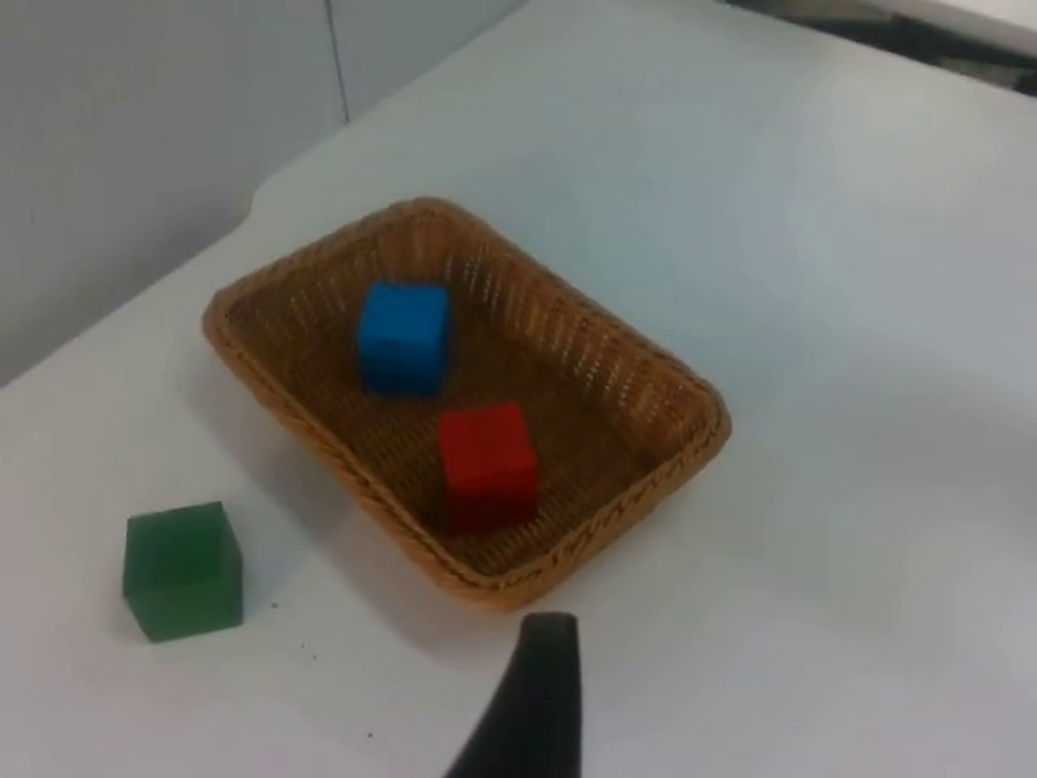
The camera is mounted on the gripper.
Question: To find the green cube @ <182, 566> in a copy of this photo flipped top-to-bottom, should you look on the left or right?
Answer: Left

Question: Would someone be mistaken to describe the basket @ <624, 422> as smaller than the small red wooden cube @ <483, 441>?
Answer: Yes

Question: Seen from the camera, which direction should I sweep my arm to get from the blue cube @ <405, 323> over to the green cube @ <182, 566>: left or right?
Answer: Left

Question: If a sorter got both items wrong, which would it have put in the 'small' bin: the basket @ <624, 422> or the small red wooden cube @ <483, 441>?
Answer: The basket

